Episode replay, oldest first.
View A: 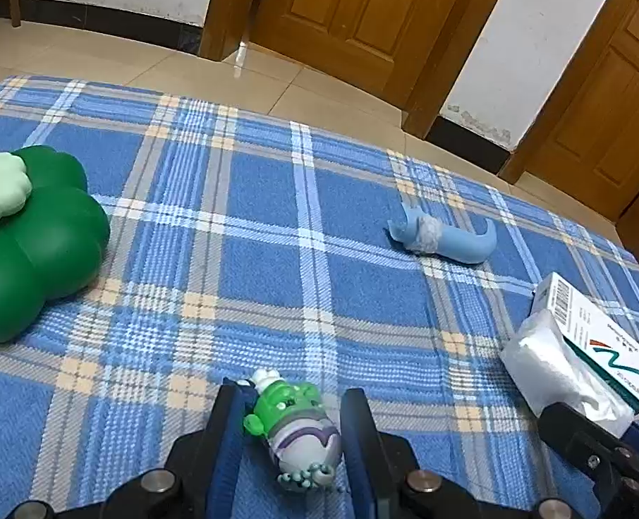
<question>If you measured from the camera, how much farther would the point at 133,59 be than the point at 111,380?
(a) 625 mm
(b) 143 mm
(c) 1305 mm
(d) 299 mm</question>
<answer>c</answer>
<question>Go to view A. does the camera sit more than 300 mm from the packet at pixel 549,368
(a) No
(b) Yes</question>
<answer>a</answer>
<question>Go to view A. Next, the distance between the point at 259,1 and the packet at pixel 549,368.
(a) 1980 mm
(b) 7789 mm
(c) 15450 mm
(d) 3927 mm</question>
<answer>a</answer>
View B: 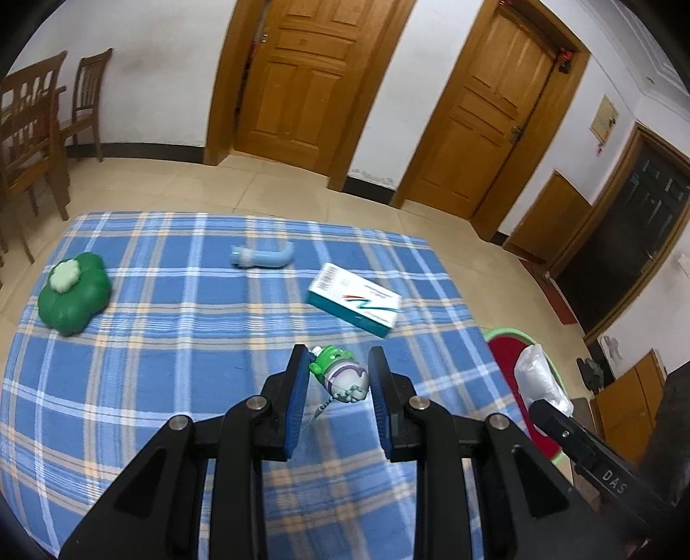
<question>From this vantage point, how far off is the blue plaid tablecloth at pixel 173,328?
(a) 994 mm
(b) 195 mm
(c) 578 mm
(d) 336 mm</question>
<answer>b</answer>
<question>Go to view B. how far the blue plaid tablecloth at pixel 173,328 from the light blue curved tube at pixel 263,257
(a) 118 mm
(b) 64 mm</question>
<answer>a</answer>
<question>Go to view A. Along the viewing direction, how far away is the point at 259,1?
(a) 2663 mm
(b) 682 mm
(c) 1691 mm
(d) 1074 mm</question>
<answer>c</answer>
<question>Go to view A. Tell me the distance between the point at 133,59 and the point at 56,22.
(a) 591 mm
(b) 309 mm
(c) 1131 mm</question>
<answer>a</answer>
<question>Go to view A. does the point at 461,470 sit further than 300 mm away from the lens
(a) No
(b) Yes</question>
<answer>a</answer>
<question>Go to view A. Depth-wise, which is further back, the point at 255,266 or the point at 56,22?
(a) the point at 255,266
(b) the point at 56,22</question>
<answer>b</answer>
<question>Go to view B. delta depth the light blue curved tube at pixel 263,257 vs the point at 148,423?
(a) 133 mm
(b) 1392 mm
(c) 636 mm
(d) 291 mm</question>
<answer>a</answer>
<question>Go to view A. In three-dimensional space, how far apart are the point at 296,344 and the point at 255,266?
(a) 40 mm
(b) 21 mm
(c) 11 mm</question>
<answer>a</answer>
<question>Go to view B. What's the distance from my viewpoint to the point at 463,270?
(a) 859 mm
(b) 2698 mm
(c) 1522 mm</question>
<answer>c</answer>
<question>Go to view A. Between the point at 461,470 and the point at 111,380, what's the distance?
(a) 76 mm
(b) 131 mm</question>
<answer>b</answer>
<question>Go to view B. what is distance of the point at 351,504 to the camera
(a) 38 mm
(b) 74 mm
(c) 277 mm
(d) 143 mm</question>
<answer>d</answer>
